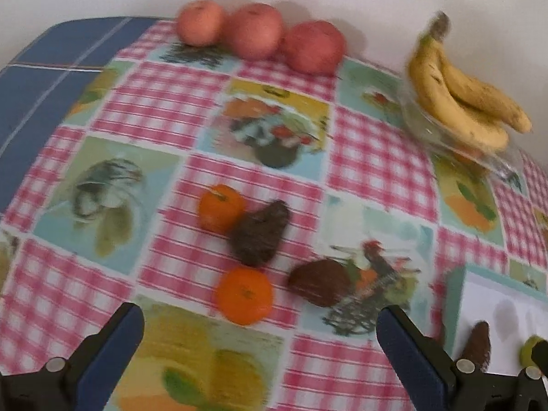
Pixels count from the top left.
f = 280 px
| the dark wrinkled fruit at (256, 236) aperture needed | 3.2 cm |
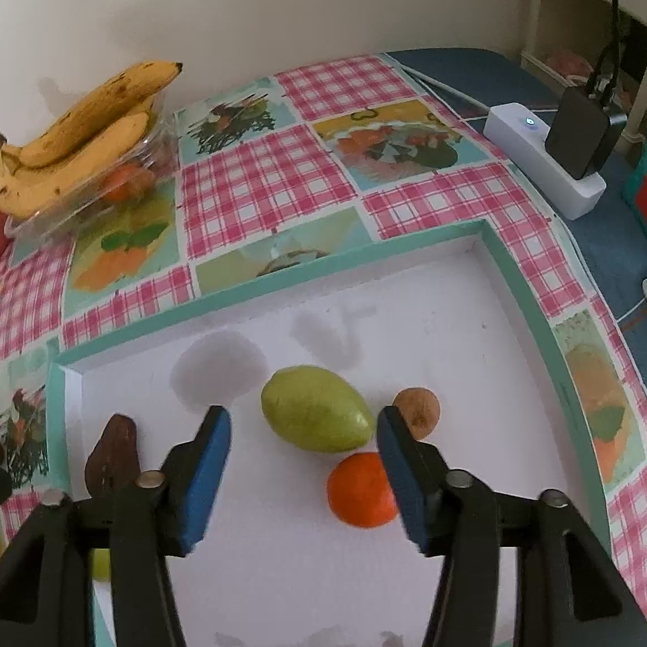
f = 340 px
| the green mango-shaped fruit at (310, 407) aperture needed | 3.6 cm |
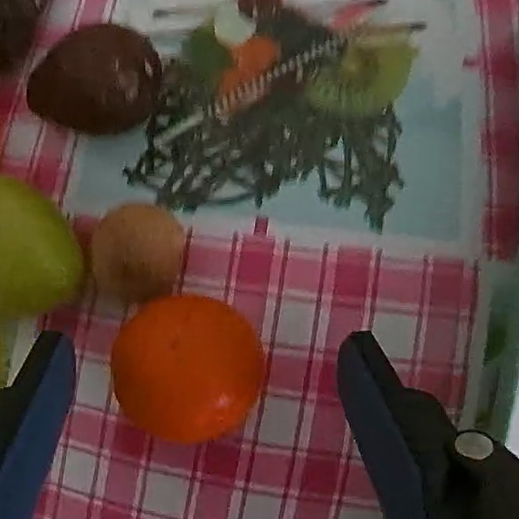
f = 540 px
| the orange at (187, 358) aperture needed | 3.5 cm |
